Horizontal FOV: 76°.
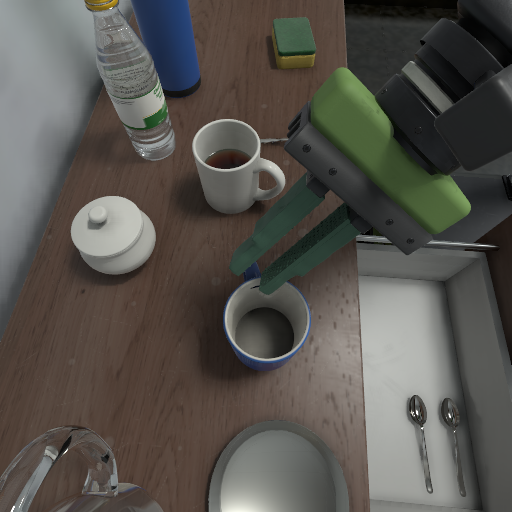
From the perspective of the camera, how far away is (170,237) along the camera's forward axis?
43.7 centimetres

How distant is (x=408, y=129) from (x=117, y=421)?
37.3 cm

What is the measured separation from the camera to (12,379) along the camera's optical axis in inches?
14.28

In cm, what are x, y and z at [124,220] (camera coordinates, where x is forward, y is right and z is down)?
(36.3, -14.6, -3.9)

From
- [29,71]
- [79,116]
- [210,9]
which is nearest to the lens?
[29,71]

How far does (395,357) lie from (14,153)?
658 mm

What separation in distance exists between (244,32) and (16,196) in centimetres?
49.3

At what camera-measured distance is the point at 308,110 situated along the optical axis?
0.194m

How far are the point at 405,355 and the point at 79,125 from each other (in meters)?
0.686

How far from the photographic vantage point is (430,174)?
18.2 cm

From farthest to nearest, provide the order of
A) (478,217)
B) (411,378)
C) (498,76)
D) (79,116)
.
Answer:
(478,217)
(411,378)
(79,116)
(498,76)

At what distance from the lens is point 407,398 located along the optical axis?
0.562 metres

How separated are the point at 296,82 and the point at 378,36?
1.763 m

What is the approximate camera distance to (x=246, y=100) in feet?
1.790

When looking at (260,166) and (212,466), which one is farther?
(260,166)

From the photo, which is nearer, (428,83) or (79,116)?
(428,83)

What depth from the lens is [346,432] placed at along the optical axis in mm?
342

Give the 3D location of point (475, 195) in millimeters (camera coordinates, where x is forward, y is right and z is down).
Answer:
(1105, 740, -204)

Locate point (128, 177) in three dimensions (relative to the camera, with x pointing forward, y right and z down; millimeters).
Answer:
(479, -186, -115)

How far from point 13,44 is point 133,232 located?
0.278 m

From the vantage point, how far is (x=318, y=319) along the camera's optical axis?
392mm

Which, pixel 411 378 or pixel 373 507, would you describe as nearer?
pixel 373 507

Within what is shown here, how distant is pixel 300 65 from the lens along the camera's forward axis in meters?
0.572
